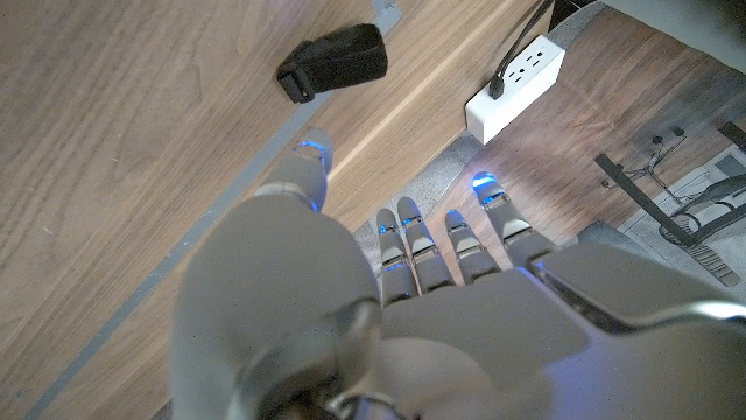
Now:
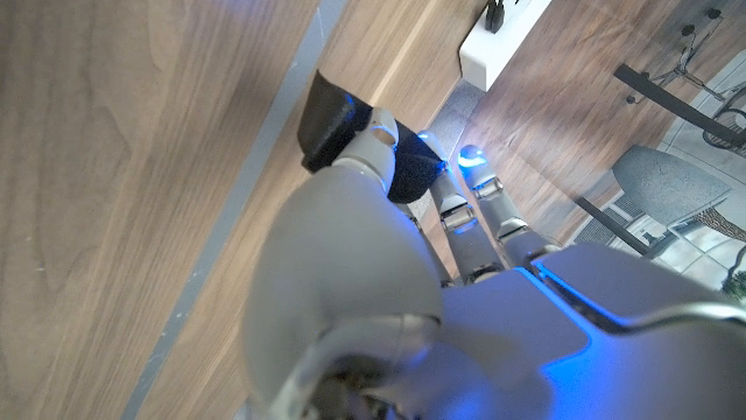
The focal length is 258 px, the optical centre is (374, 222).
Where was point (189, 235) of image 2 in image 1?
[217, 177]
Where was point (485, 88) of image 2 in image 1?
[483, 142]
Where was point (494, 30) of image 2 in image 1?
[495, 97]
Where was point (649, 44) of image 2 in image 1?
[626, 143]
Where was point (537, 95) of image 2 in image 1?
[529, 160]
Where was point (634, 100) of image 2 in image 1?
[608, 185]
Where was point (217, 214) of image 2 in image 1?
[242, 168]
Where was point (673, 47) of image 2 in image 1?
[644, 150]
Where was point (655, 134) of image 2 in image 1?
[619, 217]
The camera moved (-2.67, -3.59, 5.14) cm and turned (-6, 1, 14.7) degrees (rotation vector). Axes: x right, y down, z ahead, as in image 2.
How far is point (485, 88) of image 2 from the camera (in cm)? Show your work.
In image 1: (483, 142)
Lens distortion: small, but non-square pixels can throw off triangulation
Depth by eye ≈ 37.3 cm
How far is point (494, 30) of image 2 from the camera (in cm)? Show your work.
In image 1: (495, 97)
Lens distortion: small, but non-square pixels can throw off triangulation
Depth by eye ≈ 31.4 cm
